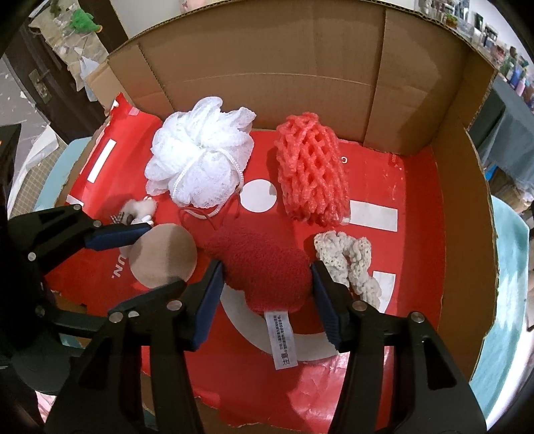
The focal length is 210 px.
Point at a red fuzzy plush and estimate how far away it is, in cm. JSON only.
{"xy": [273, 274], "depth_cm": 11.3}
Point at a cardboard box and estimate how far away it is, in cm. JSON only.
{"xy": [392, 78], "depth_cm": 10.5}
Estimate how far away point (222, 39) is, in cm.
11.6
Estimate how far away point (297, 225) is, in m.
0.157
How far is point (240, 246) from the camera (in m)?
0.119
